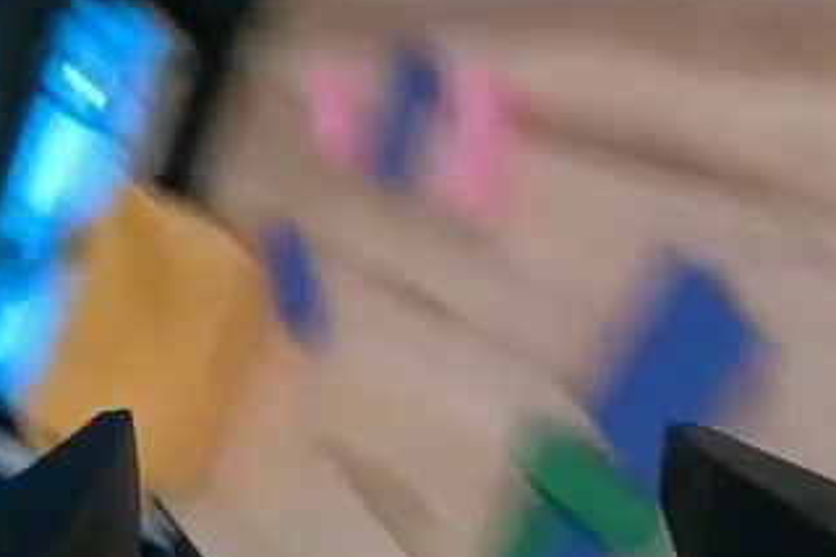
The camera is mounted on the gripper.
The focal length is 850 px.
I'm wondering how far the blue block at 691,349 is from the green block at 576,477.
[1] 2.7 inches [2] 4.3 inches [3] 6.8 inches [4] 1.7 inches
[1]

